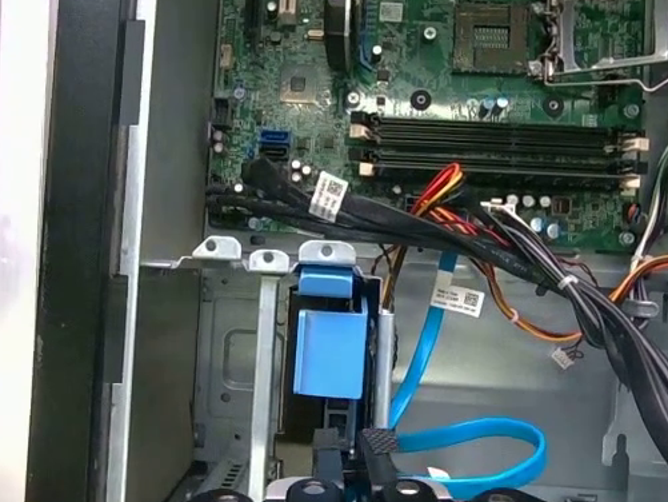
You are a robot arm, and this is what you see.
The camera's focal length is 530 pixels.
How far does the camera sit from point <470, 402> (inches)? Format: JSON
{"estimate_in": 12.5}
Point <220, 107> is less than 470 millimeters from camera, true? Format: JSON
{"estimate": true}
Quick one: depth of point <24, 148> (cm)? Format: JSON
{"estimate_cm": 33.0}
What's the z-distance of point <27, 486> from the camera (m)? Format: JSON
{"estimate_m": 0.147}
